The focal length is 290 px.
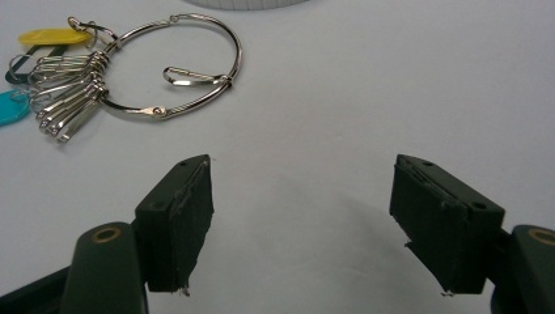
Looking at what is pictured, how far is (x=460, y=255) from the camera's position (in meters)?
0.065

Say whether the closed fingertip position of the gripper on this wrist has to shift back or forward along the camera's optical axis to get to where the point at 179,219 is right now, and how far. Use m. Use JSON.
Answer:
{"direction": "back", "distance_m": 0.044}

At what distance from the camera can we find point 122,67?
6.91 inches

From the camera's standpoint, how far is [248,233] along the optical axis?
0.120 m

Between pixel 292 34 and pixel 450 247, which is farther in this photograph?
pixel 292 34

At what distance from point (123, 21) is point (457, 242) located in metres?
0.232

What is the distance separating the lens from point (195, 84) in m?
0.162

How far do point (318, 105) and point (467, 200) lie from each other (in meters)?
0.098

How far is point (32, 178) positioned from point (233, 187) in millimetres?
100

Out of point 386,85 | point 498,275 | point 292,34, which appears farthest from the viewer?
point 292,34

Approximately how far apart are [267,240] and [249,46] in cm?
12.1

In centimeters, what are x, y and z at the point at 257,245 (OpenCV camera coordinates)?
(-0.8, 3.7, 11.8)

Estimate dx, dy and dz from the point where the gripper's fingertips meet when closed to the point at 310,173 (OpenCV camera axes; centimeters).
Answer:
(0.7, 0.1, 2.1)

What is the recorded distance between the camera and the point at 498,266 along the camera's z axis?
0.063m

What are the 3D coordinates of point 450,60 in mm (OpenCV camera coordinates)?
(102, -56, 165)

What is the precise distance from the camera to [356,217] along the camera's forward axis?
12.2 centimetres

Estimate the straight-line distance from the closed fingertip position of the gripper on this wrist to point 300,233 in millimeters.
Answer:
27

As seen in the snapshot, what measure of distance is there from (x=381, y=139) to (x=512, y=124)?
0.220ft

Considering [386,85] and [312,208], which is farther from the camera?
[386,85]

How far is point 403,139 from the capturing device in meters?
0.140

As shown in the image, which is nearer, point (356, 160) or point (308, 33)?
point (356, 160)

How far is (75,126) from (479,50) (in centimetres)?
23.4

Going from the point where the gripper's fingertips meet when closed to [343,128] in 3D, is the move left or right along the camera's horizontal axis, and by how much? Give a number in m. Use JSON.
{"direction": "right", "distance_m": 0.025}

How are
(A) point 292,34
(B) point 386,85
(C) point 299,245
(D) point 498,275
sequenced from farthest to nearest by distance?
(A) point 292,34 → (B) point 386,85 → (C) point 299,245 → (D) point 498,275

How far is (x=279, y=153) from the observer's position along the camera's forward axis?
0.456 feet

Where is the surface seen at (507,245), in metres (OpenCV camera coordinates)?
(0.051, 0.019, 0.062)

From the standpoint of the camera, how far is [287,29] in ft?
0.610
